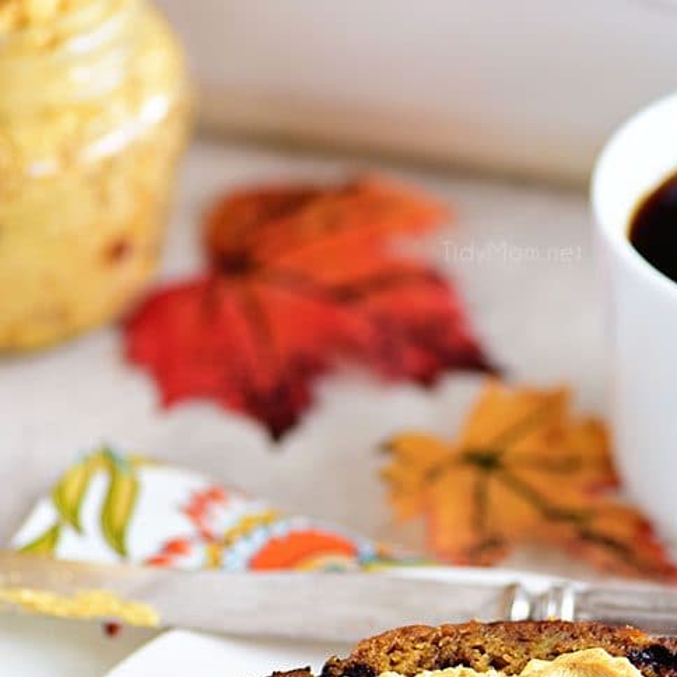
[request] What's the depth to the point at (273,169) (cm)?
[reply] 63.8 centimeters
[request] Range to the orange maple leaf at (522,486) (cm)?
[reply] 54.2 centimeters
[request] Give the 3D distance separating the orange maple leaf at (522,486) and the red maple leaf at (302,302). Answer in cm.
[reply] 8.3 centimeters
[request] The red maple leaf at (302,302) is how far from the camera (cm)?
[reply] 59.4 centimeters
